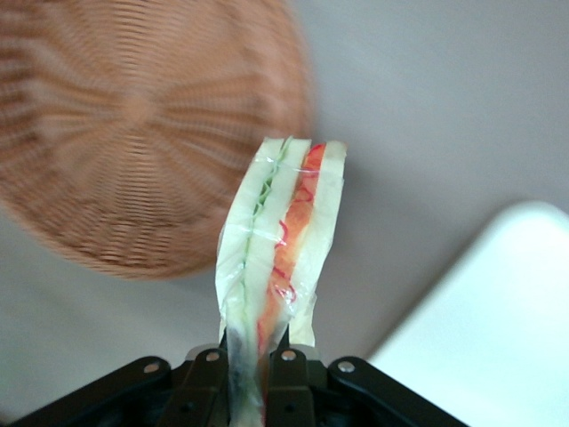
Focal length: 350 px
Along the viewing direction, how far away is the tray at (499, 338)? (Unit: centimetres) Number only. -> 33.4
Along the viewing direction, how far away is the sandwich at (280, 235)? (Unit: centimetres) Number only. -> 13.9
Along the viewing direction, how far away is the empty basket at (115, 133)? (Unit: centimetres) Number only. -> 30.9
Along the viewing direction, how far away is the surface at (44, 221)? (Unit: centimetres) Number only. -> 31.0
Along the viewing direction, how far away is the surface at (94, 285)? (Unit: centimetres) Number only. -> 38.4
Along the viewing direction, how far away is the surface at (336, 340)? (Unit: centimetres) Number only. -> 36.3
